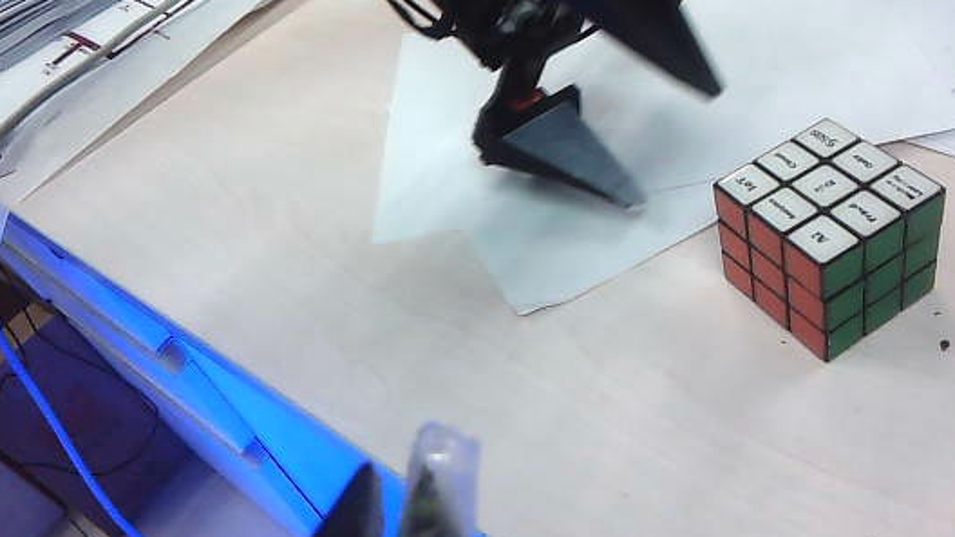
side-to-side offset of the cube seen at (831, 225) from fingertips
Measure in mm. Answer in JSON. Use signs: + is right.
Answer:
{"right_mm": 135}
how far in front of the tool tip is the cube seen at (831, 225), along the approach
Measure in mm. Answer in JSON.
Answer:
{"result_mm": 181}
